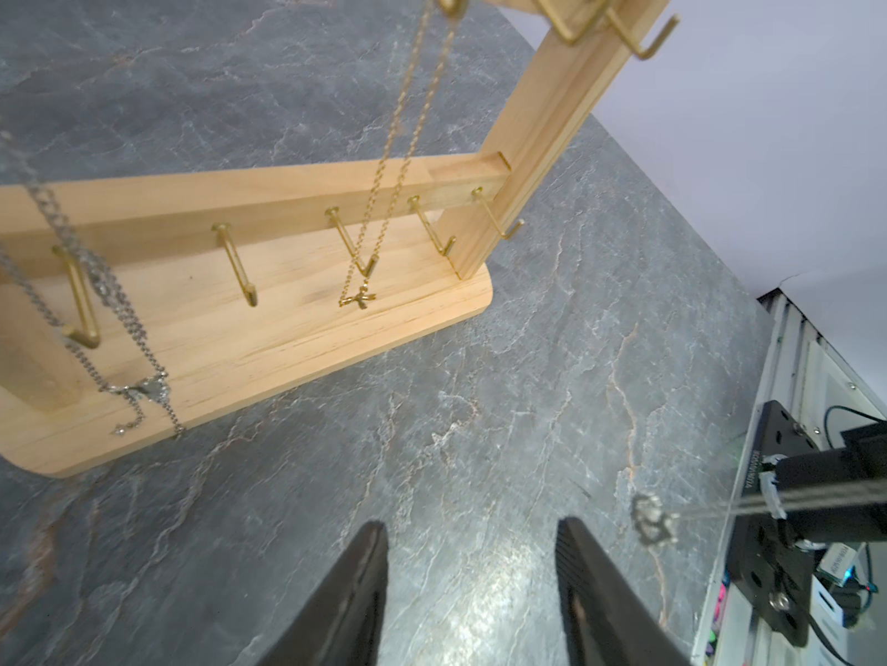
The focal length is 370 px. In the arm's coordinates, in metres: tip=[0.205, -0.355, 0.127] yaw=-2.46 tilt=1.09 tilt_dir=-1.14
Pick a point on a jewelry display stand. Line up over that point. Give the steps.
Jewelry display stand: pixel (274, 345)
Spot straight below the gripper: (369, 559)
Error right in the image ≈ -0.064 m
Error up in the image ≈ 0.088 m
Image right, in the arm's axes = (cos(yaw), sin(yaw)) = (cos(-2.46), sin(-2.46)) = (-0.777, -0.630)
Image up, in the arm's axes = (-sin(yaw), cos(yaw)) = (0.630, -0.777)
Move = error right × image right + error up × image up = -0.064 × (-0.777, -0.630) + 0.088 × (0.630, -0.777) = (0.105, -0.028) m
New position = tip + move = (0.205, -0.355) + (0.105, -0.028) = (0.310, -0.383) m
Length of the move = √(0.105² + (-0.028)²) = 0.109 m
Lined up before moving (within 0.02 m)? 0.109 ≥ 0.02, so no
